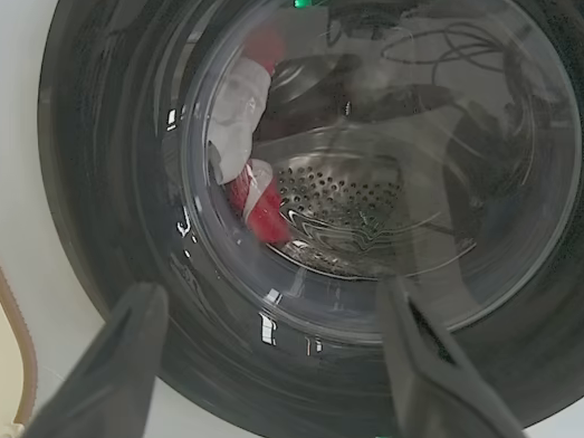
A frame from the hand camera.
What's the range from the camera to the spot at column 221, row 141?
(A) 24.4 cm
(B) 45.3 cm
(B) 45.3 cm
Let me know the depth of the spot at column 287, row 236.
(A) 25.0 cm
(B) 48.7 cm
(B) 48.7 cm
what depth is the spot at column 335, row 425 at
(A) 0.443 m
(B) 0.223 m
(A) 0.443 m
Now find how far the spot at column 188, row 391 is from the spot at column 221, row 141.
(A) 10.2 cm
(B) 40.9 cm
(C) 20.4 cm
(C) 20.4 cm
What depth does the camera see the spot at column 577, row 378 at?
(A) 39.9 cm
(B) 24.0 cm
(A) 39.9 cm
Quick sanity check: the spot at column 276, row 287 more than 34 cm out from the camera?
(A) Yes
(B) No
(A) Yes
